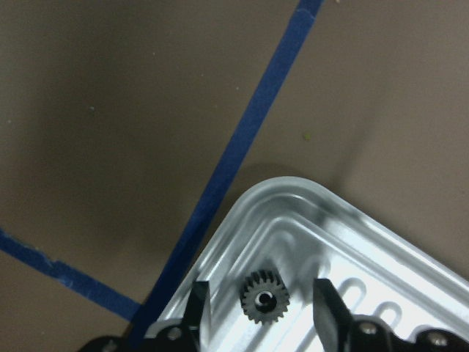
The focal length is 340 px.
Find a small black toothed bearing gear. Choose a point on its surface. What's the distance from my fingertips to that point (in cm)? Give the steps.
Where the fingertips would meet: pixel (261, 298), depth ≈ 16.0 cm
Small black toothed bearing gear: pixel (264, 293), depth ≈ 16.2 cm
Ahead = object depth − fingertip depth = 16.2 − 16.0 = 0.2 cm
Right of the fingertips ≈ 0.2 cm
Down from the fingertips ≈ -0.2 cm
Straight-line distance = √(ahead² + right² + down²) = √(0.2² + 0.2² + (-0.2)²) = 0.3 cm
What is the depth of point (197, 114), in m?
0.168
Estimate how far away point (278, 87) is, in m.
0.168
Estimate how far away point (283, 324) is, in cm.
16.7
